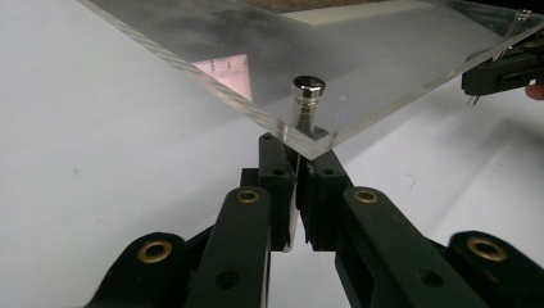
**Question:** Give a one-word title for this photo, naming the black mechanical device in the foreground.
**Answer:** Gripper

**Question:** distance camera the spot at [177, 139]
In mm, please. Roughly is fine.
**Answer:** 182

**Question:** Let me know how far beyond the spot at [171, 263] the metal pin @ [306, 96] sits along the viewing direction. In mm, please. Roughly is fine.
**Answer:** 29

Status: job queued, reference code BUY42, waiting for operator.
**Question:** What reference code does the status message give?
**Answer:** The reference code is BUY42.

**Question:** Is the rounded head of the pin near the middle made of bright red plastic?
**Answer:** No, it's shiny and silver-coloured.

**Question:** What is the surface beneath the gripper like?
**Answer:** A plain white surface

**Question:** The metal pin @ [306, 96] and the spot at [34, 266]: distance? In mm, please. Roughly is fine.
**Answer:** 139

